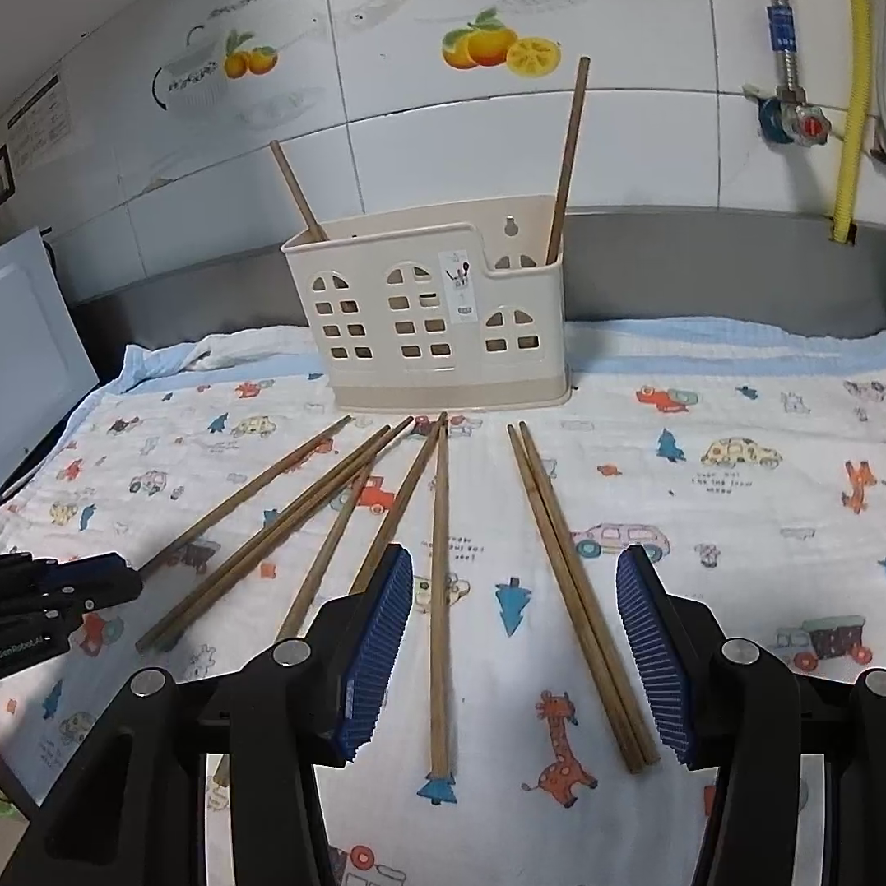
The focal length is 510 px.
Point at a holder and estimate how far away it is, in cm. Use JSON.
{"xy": [430, 313], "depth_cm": 33.4}
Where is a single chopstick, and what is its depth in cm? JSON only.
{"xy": [438, 594], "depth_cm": 24.7}
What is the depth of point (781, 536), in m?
0.250
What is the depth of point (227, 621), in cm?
24.3
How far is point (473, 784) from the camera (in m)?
0.170
